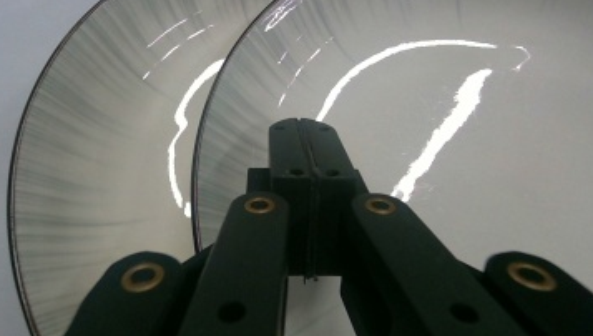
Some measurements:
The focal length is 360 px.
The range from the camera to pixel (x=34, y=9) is 6.0 in.
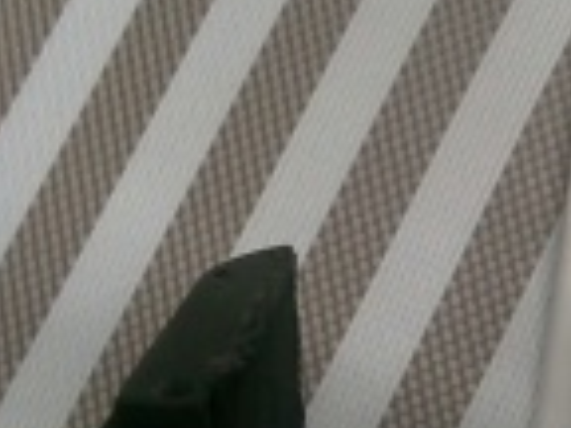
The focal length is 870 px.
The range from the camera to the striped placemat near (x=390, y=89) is 5.7 in.
